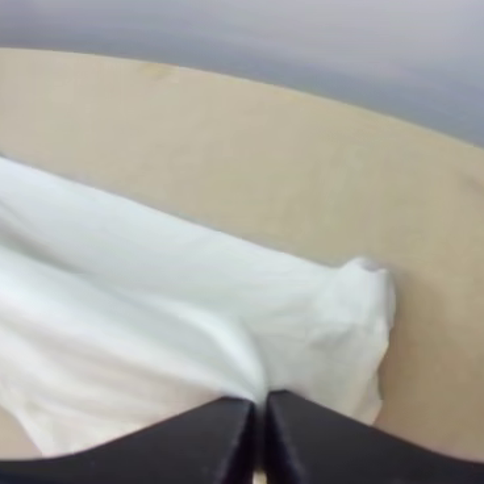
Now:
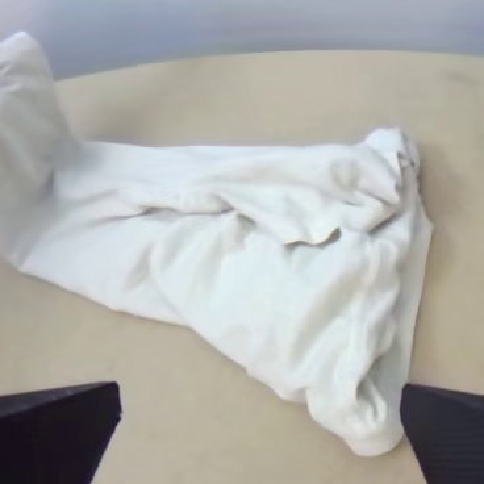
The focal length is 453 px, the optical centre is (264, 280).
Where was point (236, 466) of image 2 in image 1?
out of view
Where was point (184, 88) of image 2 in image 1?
[141, 106]
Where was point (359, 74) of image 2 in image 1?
[354, 147]
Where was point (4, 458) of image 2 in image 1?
on the gripper
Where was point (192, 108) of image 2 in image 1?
[141, 138]
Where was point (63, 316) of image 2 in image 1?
out of view
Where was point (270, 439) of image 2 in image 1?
out of view
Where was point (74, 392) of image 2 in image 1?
on the gripper
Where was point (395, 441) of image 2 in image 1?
out of view
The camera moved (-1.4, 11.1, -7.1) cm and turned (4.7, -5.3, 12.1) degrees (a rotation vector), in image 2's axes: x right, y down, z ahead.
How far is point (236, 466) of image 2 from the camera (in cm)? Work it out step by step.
Match in image 1: out of view, so can't triangulate
Depth by eye ~ 27.5 cm
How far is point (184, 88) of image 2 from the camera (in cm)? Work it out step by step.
Match in image 1: (141, 106)
Lens distortion: too large to triangulate
Depth by eye ~ 46.7 cm
